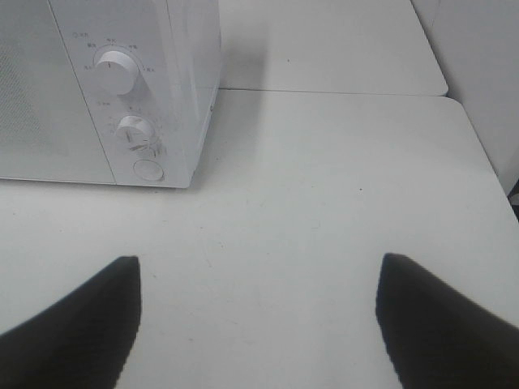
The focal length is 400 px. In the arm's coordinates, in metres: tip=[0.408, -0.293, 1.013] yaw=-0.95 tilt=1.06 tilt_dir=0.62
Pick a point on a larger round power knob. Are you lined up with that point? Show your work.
Larger round power knob: pixel (117, 72)
Spot straight below the gripper: below the picture
Offset right in the picture ≈ -0.124 m
Offset up in the picture ≈ 0.262 m
Picture right, in the arm's axes = (cos(yaw), sin(yaw)) = (cos(-0.95), sin(-0.95)) = (0.582, -0.813)
Picture up, in the arm's axes = (-sin(yaw), cos(yaw)) = (0.813, 0.582)
Move = offset right × picture right + offset up × picture up = -0.124 × (0.582, -0.813) + 0.262 × (0.813, 0.582) = (0.141, 0.253) m
New position = tip + move = (0.408, -0.293) + (0.141, 0.253) = (0.549, -0.040) m
Distance to move = √(0.141² + 0.253²) = 0.290 m
Lined up (within 0.02 m)? 0.290 ≥ 0.02, so no
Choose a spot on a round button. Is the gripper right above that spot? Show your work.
Round button: pixel (147, 169)
Spot straight below the gripper: below the picture
Offset right in the picture ≈ -0.126 m
Offset up in the picture ≈ 0.268 m
Picture right, in the arm's axes = (cos(yaw), sin(yaw)) = (cos(-0.95), sin(-0.95)) = (0.582, -0.813)
Picture up, in the arm's axes = (-sin(yaw), cos(yaw)) = (0.813, 0.582)
Move = offset right × picture right + offset up × picture up = -0.126 × (0.582, -0.813) + 0.268 × (0.813, 0.582) = (0.145, 0.258) m
New position = tip + move = (0.408, -0.293) + (0.145, 0.258) = (0.553, -0.035) m
Distance to move = √(0.145² + 0.258²) = 0.296 m
Lined up (within 0.02 m)? 0.296 ≥ 0.02, so no
